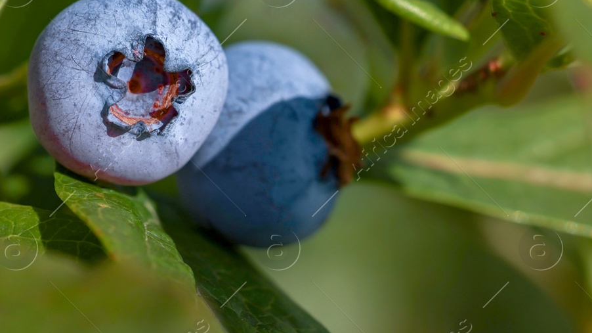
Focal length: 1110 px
Operator: how far is the pale blue blueberry at 126,84 from the blueberry at 271,150 in real life
In centimeters, please.
Robot: Straight line: 1.6 cm.
Operator: Width across the pale blue blueberry at 126,84, please. In centimeters, please.
Robot: roughly 1.4 cm
Operator: To pick up the blueberry at 271,150, how wide is it across? In centimeters, please.
Robot: Around 1.6 cm across.
Operator: Let me know the depth of the blueberry at 271,150. In centimeters, please.
Robot: Roughly 9.0 cm.
